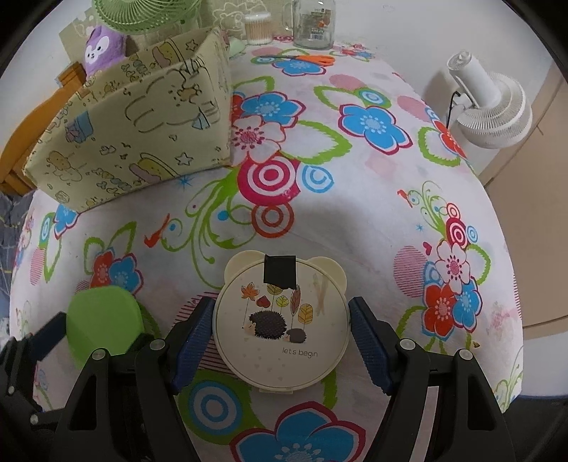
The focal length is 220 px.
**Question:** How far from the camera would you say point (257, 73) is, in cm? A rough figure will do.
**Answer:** roughly 24 cm

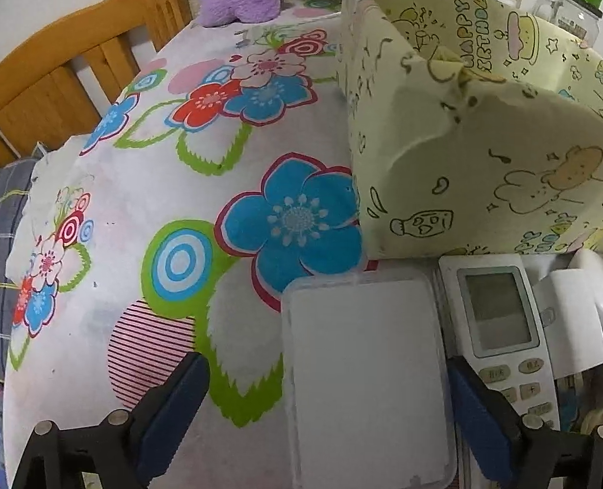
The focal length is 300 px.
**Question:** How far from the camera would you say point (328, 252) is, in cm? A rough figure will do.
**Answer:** roughly 14 cm

